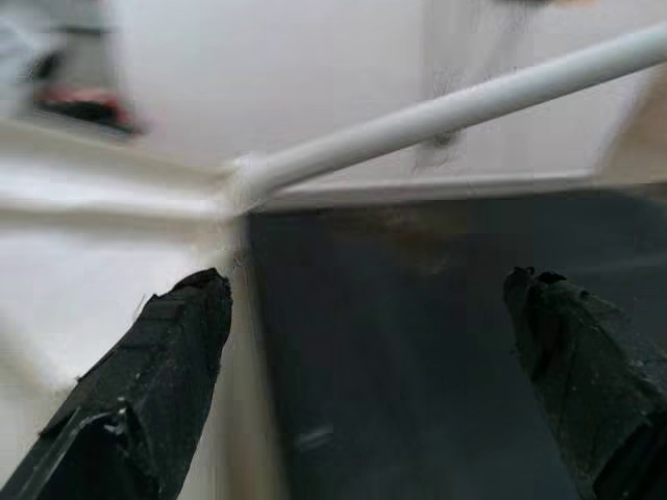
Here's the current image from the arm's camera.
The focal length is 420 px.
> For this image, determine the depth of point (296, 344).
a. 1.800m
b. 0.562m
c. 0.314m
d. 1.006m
c. 0.314m
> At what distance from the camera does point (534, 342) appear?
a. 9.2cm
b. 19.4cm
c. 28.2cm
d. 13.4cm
a. 9.2cm
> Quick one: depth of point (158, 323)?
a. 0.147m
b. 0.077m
b. 0.077m
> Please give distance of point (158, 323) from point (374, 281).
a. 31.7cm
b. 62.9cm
a. 31.7cm
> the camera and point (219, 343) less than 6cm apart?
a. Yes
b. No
b. No
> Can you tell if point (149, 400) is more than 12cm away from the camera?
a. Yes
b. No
b. No
